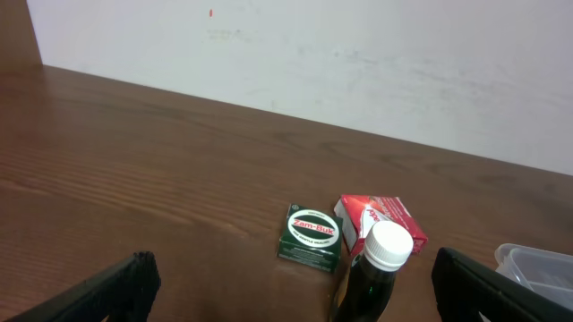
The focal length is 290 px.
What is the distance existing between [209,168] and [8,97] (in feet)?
1.23

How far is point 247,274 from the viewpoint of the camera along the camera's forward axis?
0.910ft

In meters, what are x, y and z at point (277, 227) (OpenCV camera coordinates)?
(-0.013, 0.076, 0.336)

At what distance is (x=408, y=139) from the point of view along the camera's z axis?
60.7cm

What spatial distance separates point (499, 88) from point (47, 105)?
0.79m

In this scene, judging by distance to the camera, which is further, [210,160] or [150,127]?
[150,127]

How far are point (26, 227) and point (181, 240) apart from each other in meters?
0.14

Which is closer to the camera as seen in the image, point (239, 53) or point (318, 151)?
point (318, 151)

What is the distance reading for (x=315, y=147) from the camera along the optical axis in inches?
20.45

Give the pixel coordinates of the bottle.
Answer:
(380, 268)

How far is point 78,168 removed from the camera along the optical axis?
358mm

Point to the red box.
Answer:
[380,216]

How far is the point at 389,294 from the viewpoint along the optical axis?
205mm

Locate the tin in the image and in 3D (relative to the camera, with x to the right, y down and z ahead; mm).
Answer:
[310,235], at (22, 76, 298)

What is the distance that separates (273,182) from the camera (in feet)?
1.34

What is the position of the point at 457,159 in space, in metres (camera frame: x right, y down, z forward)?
(0.341, -0.005, 0.585)

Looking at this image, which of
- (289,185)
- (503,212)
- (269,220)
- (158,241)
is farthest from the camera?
(503,212)

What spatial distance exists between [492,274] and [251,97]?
0.56m

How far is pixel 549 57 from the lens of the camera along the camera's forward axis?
504mm

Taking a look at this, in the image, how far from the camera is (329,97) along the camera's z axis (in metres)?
0.58
